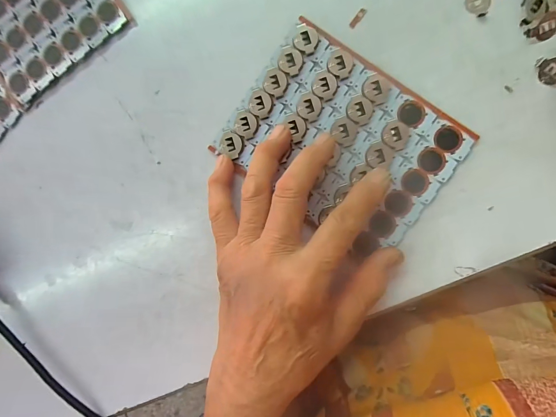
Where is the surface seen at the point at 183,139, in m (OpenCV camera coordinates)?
(-0.072, -0.052, 0.233)

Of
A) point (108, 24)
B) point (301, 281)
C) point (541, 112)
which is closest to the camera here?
point (301, 281)

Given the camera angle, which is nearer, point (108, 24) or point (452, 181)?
point (452, 181)

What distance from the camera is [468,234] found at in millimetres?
212

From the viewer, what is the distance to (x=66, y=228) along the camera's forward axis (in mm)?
255

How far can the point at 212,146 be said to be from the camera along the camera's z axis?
0.230 m

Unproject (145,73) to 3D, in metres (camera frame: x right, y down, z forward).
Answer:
(-0.103, -0.105, 0.239)

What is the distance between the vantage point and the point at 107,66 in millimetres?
242

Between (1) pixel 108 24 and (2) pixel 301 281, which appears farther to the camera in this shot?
(1) pixel 108 24

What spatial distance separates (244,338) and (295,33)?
8.21 inches

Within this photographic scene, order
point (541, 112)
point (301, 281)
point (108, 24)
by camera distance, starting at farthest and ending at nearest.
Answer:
1. point (108, 24)
2. point (541, 112)
3. point (301, 281)

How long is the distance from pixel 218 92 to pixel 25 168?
0.586 feet

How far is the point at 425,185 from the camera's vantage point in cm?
21.2

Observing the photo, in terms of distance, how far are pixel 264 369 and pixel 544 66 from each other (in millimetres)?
264

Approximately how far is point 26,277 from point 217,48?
248mm

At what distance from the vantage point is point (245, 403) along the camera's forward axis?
0.184 meters

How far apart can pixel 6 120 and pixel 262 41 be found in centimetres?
21.9

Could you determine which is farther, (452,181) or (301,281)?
(452,181)

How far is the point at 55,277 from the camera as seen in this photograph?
257 millimetres

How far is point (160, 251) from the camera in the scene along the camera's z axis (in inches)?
9.32

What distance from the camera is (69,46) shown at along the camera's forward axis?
0.242m

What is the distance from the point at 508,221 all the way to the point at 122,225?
0.282 metres

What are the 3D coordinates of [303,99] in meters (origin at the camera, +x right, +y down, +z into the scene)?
(0.019, -0.078, 0.219)
